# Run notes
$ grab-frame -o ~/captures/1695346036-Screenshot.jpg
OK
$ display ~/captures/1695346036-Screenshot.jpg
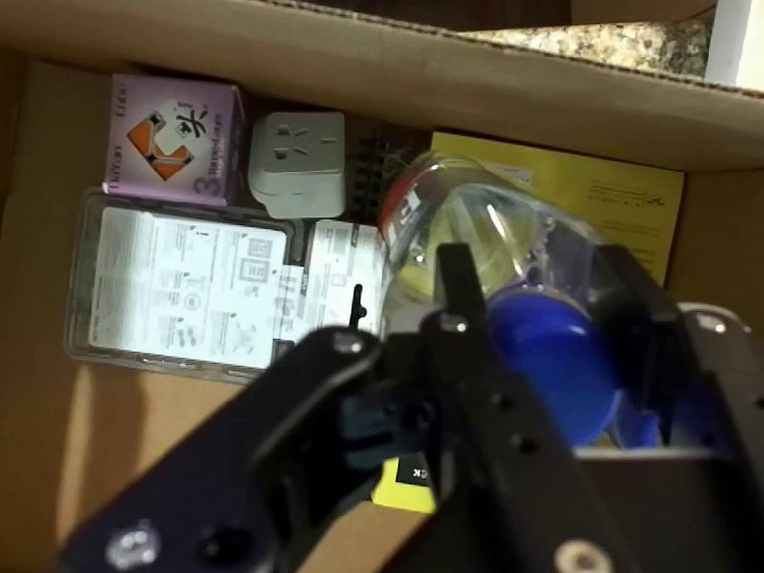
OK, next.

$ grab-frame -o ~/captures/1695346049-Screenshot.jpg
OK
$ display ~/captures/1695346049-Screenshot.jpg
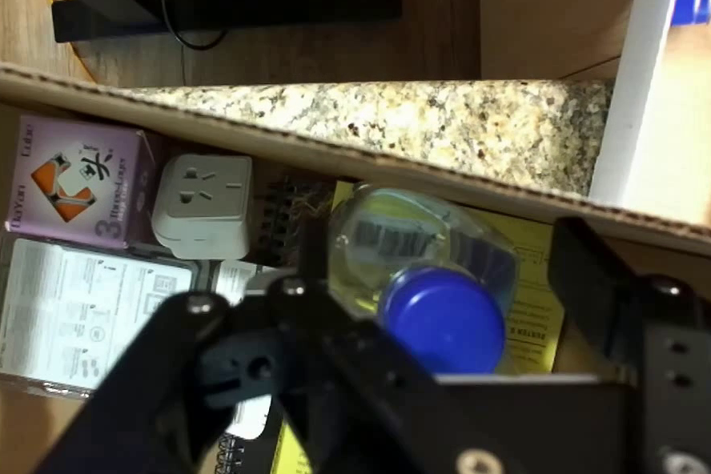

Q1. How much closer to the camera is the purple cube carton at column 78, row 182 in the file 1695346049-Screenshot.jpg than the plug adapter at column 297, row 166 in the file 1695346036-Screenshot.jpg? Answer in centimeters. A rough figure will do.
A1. 8 cm

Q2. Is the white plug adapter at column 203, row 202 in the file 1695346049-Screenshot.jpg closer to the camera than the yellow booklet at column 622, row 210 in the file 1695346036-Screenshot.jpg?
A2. Yep

